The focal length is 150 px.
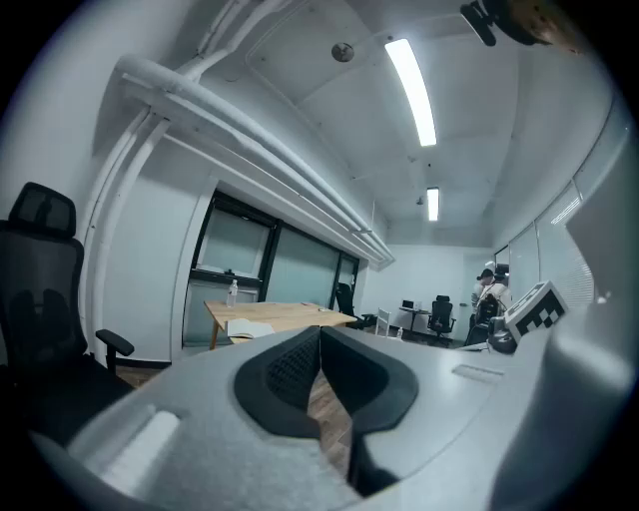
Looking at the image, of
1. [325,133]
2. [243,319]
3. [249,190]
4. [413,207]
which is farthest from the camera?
[413,207]

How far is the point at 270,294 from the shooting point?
204.3cm

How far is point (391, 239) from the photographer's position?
4.518 meters

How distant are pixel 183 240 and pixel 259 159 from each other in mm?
933

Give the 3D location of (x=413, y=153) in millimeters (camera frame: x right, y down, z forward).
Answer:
(1545, -1627, 1923)

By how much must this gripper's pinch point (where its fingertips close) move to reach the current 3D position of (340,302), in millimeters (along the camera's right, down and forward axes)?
(403, 827, 2498)

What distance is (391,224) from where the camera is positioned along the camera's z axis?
4.650 meters

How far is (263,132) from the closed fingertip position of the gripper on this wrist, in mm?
1288

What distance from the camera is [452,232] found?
3.471 meters

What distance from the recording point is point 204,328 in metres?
1.374

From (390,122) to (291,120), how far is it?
134.0 centimetres

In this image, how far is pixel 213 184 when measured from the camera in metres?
1.120

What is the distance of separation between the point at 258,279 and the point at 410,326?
12.927 feet

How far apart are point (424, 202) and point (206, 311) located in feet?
15.149

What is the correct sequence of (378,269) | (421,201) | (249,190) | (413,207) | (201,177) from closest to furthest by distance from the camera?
(201,177)
(249,190)
(421,201)
(413,207)
(378,269)

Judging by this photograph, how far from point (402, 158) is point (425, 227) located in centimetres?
274.6

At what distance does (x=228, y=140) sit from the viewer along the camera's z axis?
2.942 ft

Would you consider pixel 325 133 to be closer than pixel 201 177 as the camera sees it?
No

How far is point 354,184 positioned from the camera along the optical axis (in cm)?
285.5

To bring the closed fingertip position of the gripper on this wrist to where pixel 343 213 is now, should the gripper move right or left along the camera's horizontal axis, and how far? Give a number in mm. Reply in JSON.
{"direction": "right", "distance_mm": 365}

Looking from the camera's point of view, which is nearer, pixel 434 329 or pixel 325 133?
pixel 325 133

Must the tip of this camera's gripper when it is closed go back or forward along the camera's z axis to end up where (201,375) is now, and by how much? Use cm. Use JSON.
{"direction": "back", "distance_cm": 6.3}

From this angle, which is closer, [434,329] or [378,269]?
[434,329]

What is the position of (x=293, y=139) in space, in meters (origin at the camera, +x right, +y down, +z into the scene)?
(-0.318, -1.471, 1.645)

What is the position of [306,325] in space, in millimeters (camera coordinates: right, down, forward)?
(-96, 583, 1146)

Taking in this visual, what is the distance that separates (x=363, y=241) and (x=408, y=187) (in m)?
1.544

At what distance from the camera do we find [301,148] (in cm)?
176.0
